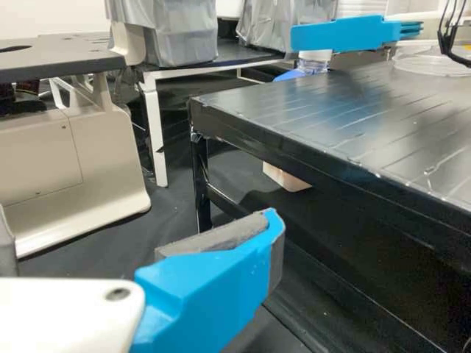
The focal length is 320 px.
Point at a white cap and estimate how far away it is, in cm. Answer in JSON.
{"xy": [319, 55], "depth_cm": 38.9}
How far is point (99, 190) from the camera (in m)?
0.361
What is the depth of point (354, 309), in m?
0.205
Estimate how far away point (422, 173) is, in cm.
15.8
